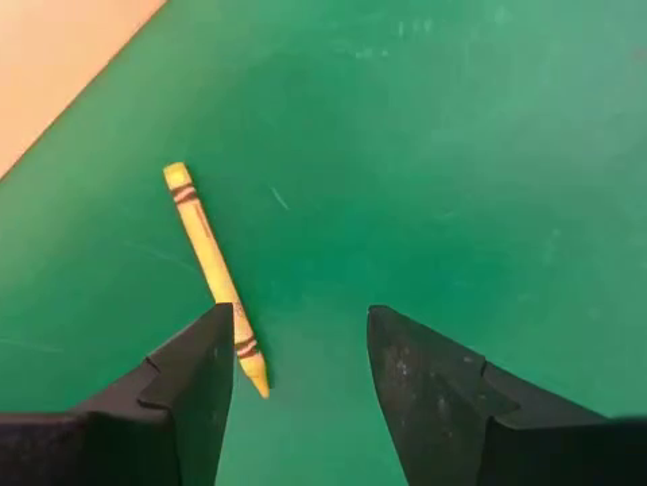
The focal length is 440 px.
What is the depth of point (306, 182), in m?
0.156
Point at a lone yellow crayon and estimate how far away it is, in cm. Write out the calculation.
Position in the image: (216, 276)
Opposite edges: (171, 163), (266, 397)
Size in pixels = √((266 − 171)² + (397 − 163)²) = 253 px
Actual size ≈ 9.4 cm
Distance from the camera = focal length × actual size / size in pixels = 440 × 9.4 / 253 = 16.3 cm
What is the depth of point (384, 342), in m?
0.092
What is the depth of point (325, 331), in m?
0.161
